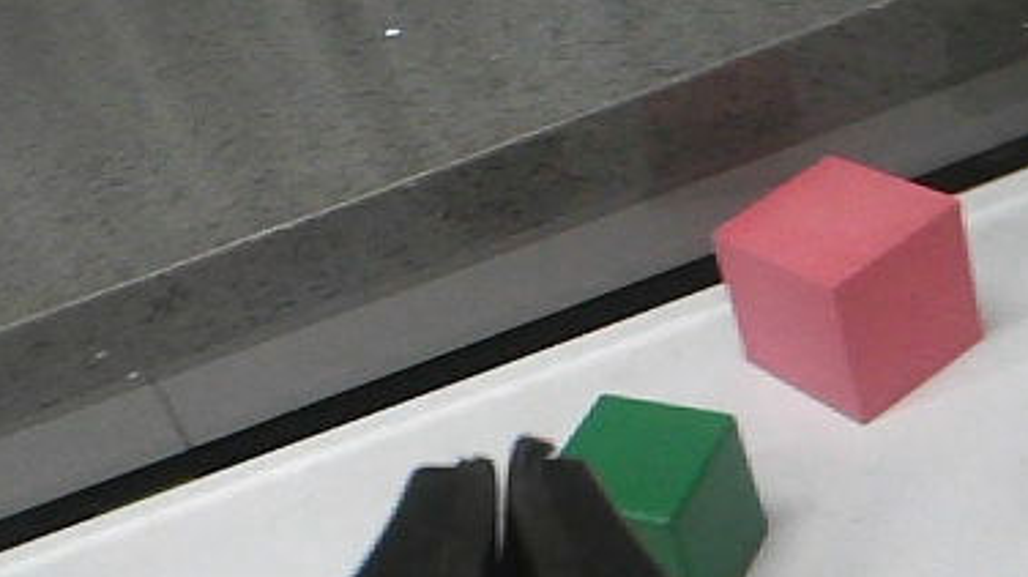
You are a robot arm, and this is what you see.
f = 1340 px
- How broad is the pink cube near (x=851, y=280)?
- 94 mm
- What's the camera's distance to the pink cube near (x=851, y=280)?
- 436 mm
